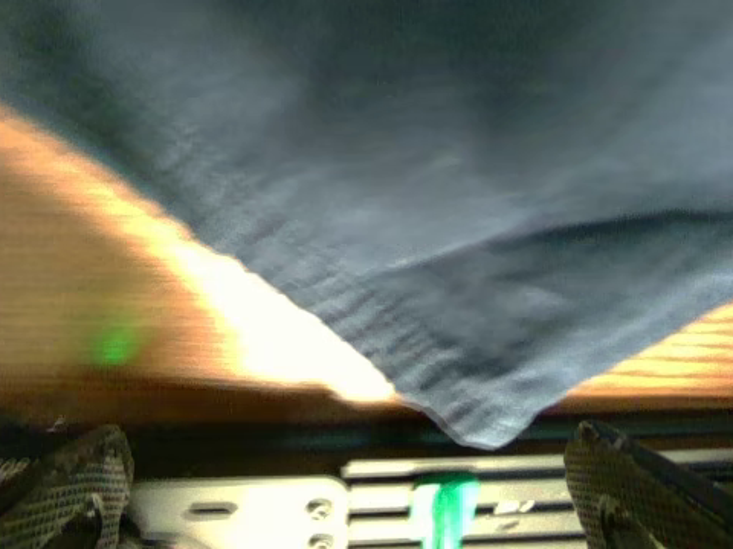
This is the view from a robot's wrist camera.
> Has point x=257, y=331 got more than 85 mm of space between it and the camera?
Yes.
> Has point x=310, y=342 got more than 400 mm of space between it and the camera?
No.
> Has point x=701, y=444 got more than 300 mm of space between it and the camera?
No.
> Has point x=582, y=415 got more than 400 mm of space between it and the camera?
No.
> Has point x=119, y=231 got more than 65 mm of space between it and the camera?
Yes.
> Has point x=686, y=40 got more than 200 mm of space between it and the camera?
No.
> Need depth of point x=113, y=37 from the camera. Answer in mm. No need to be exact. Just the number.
115
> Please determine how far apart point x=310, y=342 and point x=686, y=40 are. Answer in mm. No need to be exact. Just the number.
135
